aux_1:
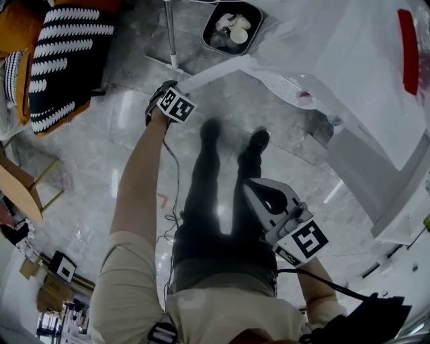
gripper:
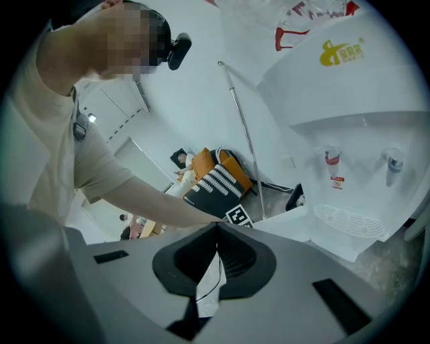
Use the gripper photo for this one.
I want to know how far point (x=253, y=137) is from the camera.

26 inches

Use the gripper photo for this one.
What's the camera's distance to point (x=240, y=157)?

40 inches

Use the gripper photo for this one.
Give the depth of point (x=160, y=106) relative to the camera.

66 inches

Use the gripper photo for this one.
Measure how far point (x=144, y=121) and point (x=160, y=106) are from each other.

59 inches

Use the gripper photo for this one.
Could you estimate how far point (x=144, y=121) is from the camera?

103 inches

